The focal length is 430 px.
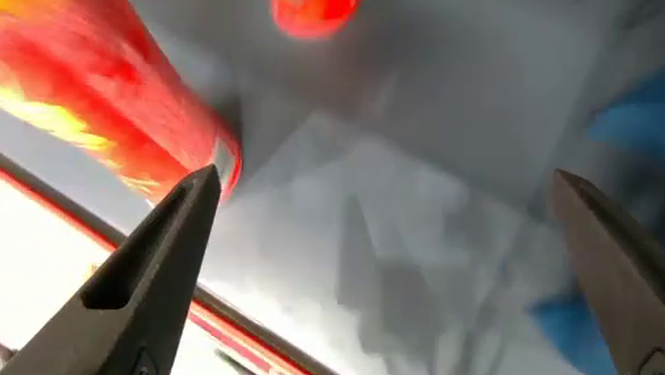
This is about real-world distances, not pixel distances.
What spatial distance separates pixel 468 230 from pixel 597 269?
180 millimetres

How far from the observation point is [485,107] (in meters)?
0.310

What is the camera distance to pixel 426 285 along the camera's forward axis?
261 millimetres

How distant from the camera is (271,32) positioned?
0.345 meters

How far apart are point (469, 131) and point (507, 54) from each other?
7.9 centimetres

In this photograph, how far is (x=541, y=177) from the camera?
285 mm

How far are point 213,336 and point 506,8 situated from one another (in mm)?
330

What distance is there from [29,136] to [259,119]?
0.167 meters

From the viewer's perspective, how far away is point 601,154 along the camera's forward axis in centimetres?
28.8

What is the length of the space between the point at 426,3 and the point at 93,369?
35.7 cm

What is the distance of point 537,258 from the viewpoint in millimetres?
263

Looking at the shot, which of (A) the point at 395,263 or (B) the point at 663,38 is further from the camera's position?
(B) the point at 663,38

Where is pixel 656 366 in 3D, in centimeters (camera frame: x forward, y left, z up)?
(7.4, -5.9, -3.3)

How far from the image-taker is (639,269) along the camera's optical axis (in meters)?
0.081

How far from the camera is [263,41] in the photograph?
34.2cm

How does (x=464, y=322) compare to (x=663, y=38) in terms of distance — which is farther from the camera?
(x=663, y=38)

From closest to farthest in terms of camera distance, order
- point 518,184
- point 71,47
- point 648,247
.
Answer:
point 648,247 < point 71,47 < point 518,184

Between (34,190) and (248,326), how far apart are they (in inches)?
7.12

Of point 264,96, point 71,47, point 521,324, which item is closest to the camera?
point 71,47

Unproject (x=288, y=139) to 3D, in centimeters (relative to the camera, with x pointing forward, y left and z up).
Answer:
(30.8, 3.1, 3.4)

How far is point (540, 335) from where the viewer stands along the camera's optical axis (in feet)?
0.801

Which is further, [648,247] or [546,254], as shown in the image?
[546,254]

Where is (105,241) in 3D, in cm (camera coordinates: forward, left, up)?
(28.1, 14.5, -3.4)
